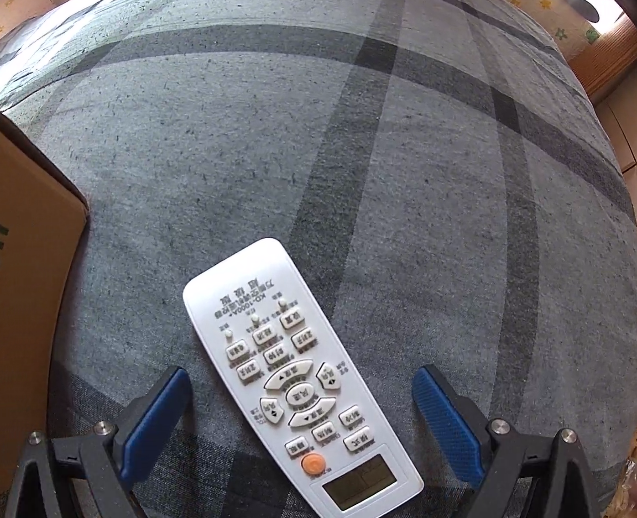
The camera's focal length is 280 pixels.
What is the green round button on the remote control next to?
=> The round button that stands out is orange, not green, and it is next to the small display screen.
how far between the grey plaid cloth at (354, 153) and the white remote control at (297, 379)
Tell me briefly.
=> roughly 0.115 m
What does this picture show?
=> A white remote control lies on grey plaid fabric between two blue-padded gripper fingers, with part of a brown cardboard box at the left.
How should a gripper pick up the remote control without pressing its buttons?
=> Grip it by its long side edges.
